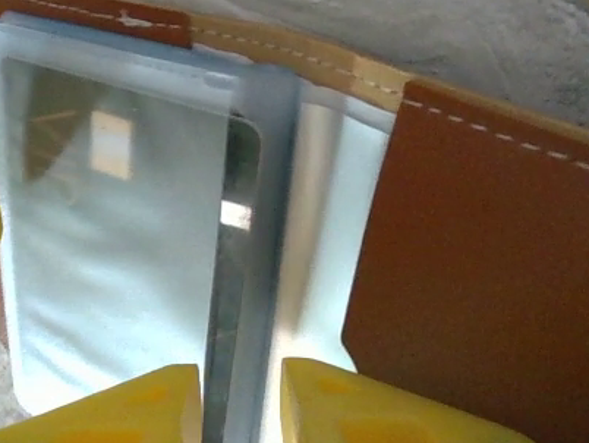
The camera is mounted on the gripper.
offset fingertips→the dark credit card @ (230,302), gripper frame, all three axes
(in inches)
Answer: Left: 0.1 in; up: 0.4 in; forward: 0.3 in
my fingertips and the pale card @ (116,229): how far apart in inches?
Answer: 1.4 in
